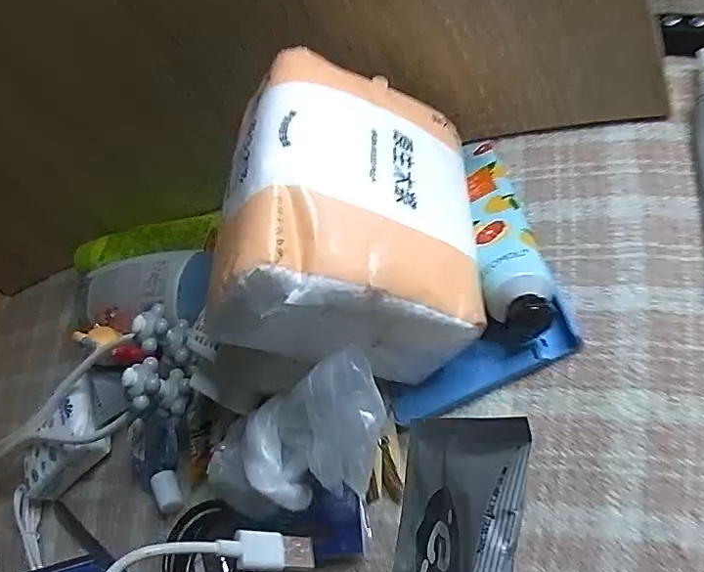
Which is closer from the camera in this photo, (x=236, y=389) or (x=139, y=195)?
(x=236, y=389)

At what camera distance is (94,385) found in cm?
34.8

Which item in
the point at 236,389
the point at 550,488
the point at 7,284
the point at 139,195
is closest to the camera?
the point at 550,488

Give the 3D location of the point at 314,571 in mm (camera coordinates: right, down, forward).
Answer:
(-19, 118, 233)

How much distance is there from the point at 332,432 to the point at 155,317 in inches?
5.05

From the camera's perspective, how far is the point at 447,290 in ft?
0.666

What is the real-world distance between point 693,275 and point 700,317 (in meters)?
0.018

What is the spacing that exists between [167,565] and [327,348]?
0.152 metres

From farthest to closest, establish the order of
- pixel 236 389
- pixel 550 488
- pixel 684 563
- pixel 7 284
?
pixel 7 284 → pixel 236 389 → pixel 550 488 → pixel 684 563

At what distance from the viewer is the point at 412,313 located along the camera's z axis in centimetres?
19.6

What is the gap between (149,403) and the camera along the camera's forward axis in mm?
273

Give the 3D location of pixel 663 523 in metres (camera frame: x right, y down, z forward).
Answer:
(0.105, 0.078, 0.171)

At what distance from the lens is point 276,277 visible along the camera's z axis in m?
0.183

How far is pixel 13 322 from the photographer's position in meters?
0.516

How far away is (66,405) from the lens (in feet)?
1.138

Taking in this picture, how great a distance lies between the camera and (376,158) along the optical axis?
0.224 metres

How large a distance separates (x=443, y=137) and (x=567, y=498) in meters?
0.162

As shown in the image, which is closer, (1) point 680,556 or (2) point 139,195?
(1) point 680,556

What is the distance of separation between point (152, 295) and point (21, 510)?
0.658ft

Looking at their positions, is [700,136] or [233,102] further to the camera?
[233,102]

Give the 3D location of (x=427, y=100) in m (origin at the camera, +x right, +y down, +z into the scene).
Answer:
(0.032, -0.089, 0.275)

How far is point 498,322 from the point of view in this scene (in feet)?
0.755

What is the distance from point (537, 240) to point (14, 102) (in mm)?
325
